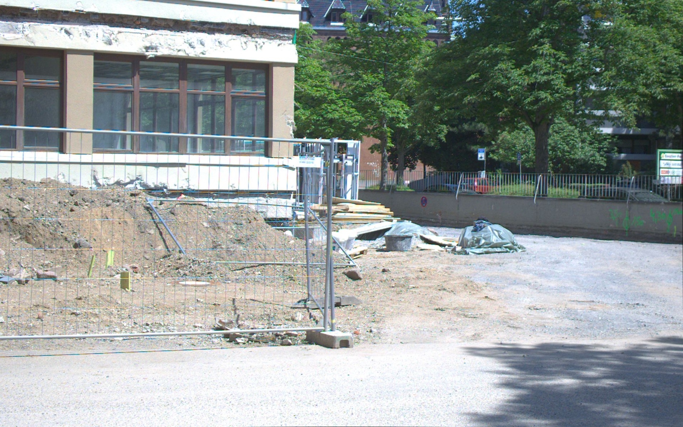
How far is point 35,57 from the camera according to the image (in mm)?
30057

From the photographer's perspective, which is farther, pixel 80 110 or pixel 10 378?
pixel 80 110

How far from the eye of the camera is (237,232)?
2119 cm

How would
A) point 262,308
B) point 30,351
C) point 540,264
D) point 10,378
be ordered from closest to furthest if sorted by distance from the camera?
point 10,378
point 30,351
point 262,308
point 540,264

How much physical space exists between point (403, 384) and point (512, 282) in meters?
11.1

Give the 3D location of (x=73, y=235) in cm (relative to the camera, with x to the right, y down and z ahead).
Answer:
(-428, 42, 1959)

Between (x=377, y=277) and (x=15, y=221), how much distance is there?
5.91 m

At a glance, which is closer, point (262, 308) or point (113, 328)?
point (113, 328)

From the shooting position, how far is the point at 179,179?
3185cm

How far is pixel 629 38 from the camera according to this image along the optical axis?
1597 inches

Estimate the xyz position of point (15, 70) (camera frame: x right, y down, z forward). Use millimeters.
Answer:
(-9426, -4005, 35456)

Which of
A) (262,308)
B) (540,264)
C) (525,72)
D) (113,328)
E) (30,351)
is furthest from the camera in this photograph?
(525,72)

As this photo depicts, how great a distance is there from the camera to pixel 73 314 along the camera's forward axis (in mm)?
13248

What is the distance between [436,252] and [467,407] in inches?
717

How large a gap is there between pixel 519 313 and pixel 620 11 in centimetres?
2981

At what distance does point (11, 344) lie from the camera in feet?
36.6

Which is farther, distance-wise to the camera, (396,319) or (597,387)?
(396,319)

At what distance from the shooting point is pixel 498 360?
11198 millimetres

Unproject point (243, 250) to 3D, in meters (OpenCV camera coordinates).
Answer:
(-1.62, 0.69, 20.60)

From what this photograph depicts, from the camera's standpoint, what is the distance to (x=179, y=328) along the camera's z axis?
12720 millimetres

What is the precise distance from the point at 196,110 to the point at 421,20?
21.6 m

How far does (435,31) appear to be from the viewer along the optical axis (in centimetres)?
5237

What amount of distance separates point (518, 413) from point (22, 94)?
29.3 m
